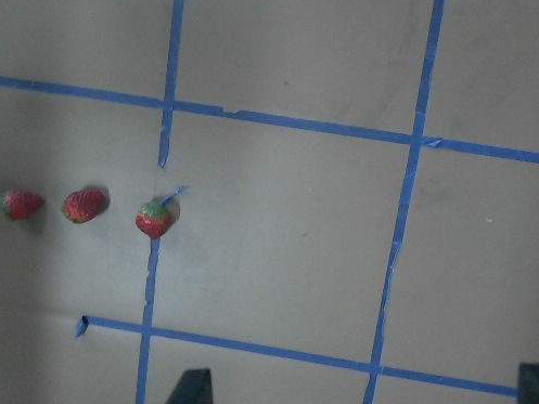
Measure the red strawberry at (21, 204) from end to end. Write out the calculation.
Physical span ~ 3.1 cm
Endpoints: (8, 191), (31, 214)
Apparent span = sqrt((31 - 8)**2 + (214 - 191)**2) = 33 px
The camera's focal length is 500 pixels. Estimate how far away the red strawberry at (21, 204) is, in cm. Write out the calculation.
Depth = focal length * physical span / apparent span = 500 * 3.1 / 33 = 47.0 cm
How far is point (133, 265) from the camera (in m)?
0.522
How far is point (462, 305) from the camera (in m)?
0.504
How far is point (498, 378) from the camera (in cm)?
51.3
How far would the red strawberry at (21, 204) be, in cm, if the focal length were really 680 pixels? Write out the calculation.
Depth = focal length * physical span / apparent span = 680 * 3.1 / 33 = 63.9 cm
